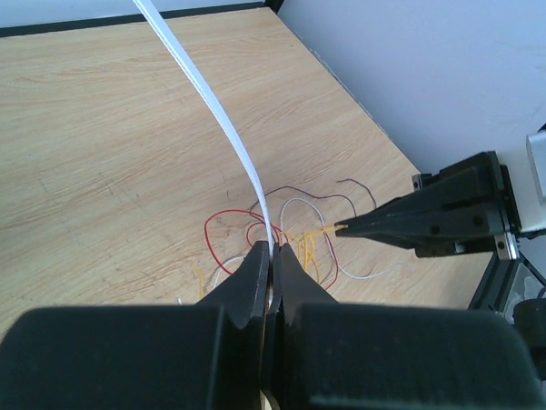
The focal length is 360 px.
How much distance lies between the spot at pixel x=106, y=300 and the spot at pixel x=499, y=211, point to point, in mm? 354
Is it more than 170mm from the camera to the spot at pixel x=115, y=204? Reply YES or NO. YES
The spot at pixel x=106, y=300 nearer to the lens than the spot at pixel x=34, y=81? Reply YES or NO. YES
